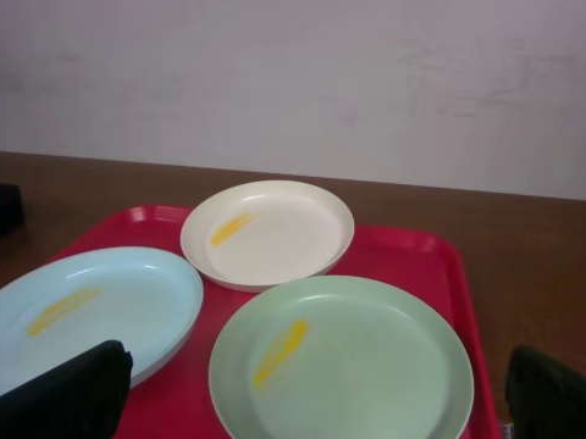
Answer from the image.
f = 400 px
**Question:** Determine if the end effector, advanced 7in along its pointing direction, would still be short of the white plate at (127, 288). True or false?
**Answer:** True

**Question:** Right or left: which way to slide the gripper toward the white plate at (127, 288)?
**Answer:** Left

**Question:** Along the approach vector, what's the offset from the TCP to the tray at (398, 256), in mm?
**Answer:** 307mm

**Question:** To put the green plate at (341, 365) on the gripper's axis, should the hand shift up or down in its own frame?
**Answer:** Down

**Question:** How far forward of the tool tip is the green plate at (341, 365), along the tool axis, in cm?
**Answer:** 15.8cm

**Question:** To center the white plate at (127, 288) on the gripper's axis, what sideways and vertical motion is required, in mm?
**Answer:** Left: 182mm, then down: 148mm

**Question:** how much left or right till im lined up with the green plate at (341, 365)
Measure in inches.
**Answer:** Right: 0.7in

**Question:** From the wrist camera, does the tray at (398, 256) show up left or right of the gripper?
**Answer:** Right

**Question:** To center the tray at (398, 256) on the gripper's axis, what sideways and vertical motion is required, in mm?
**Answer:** Right: 89mm, then down: 148mm

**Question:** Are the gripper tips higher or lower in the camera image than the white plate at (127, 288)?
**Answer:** Lower

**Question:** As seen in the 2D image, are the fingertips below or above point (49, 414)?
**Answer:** Above

